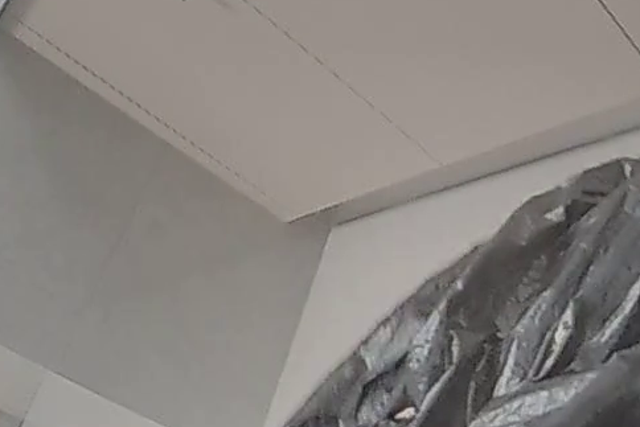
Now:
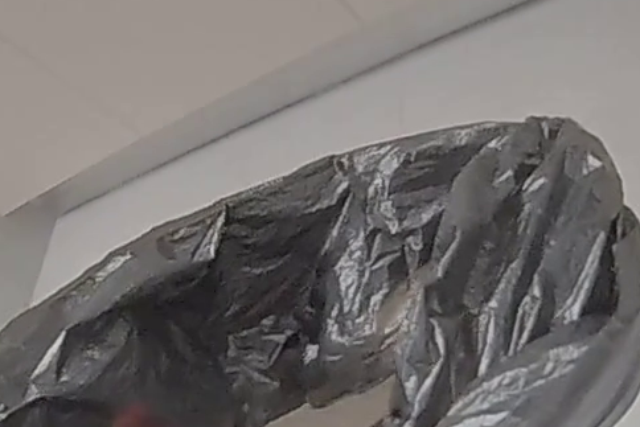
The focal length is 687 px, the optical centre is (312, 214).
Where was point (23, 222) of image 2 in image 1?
[303, 229]
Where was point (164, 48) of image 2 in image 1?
[481, 93]
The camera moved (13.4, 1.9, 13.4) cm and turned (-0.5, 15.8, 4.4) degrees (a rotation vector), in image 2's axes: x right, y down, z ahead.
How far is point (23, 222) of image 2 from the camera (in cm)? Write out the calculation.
Match in image 1: (303, 229)
Lens distortion: too large to triangulate
Depth ≈ 121.0 cm
